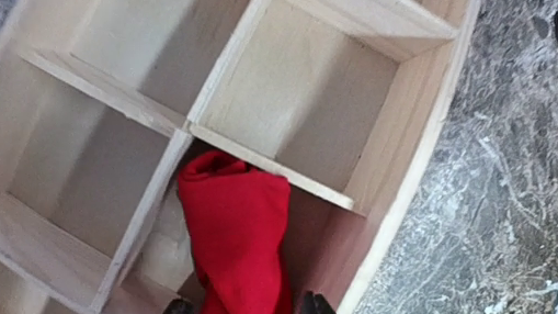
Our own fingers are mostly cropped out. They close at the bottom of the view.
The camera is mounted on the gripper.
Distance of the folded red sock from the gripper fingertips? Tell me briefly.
About 1.5 inches from the folded red sock.
